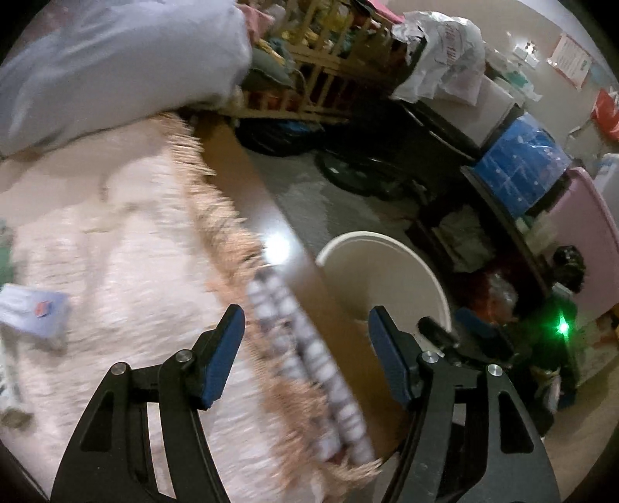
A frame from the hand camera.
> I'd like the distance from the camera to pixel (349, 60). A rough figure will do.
77 cm.
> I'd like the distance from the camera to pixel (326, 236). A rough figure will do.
89 cm.
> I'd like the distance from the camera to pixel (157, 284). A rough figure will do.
16 cm.
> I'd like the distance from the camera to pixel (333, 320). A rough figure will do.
20 cm.
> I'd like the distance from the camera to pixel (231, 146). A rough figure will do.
30 cm.
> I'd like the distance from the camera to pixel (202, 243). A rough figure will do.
19 cm.
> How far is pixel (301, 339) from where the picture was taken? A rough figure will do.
16 cm.
